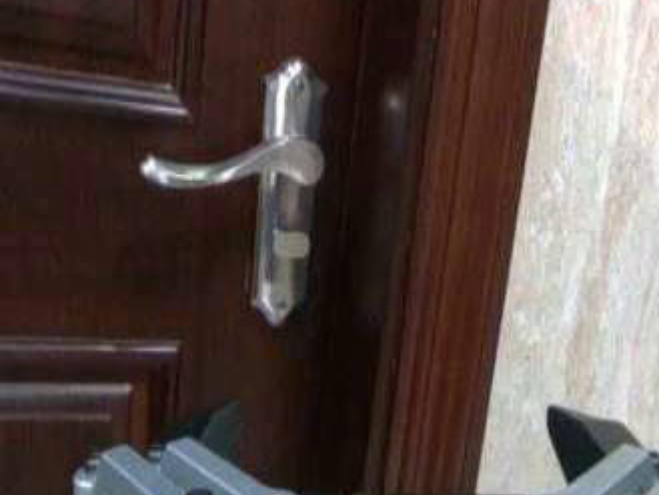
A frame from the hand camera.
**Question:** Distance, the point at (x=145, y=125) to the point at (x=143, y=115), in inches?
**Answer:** Approximately 0.2 inches

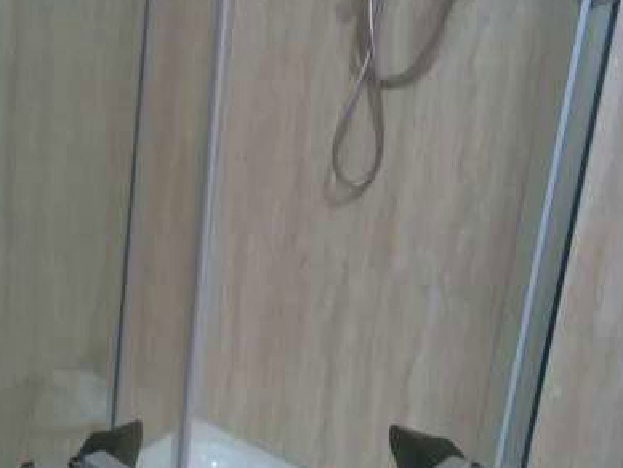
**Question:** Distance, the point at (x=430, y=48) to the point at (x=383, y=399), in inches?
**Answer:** Approximately 25.7 inches

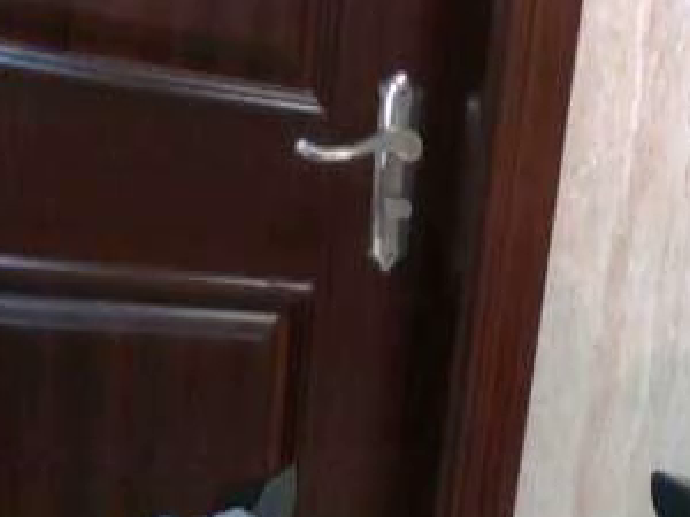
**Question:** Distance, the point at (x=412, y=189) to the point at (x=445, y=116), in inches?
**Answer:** Approximately 2.6 inches

